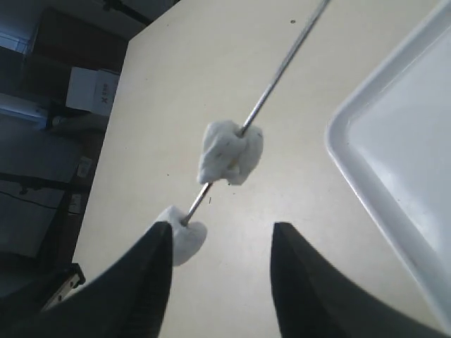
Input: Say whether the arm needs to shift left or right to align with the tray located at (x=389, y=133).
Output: The tray? right.
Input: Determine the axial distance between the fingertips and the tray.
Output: Something like 16.2 cm.
